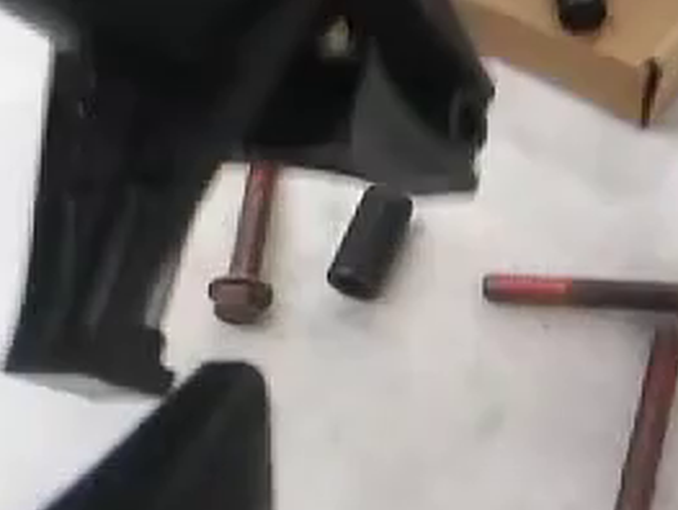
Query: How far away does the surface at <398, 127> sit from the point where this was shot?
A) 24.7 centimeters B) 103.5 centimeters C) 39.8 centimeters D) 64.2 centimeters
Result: A
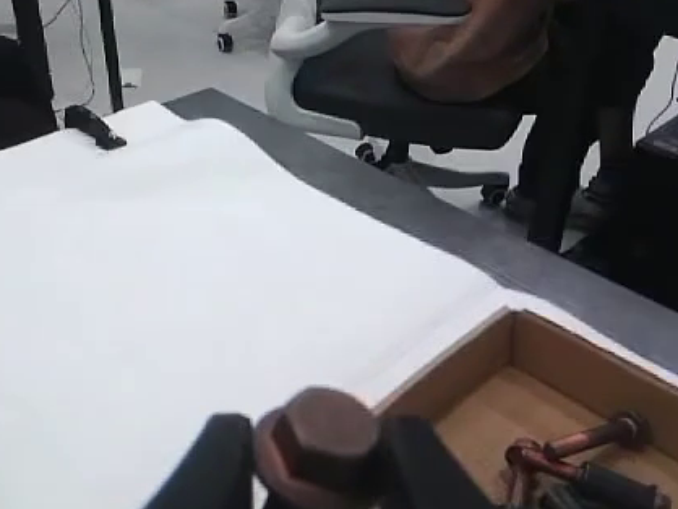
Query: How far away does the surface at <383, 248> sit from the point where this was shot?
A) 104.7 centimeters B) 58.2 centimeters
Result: B
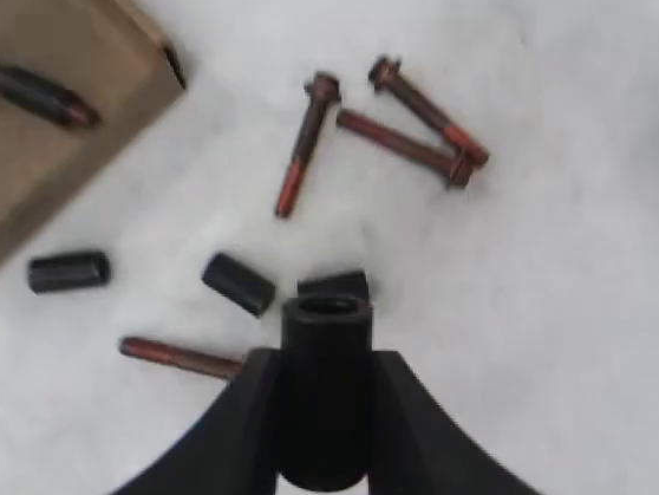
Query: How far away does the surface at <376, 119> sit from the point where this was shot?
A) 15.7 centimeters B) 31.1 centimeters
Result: B
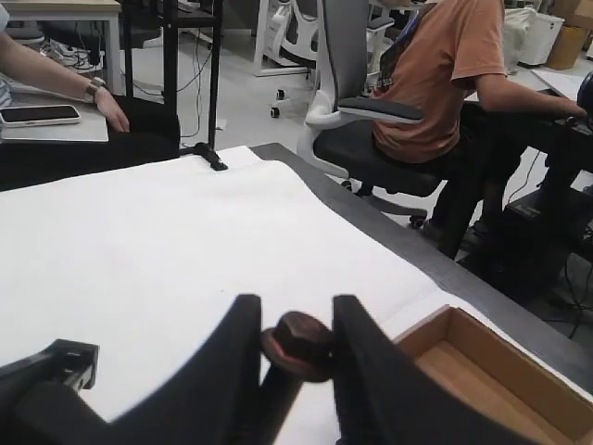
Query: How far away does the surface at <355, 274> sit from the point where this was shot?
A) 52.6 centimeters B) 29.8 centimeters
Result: A
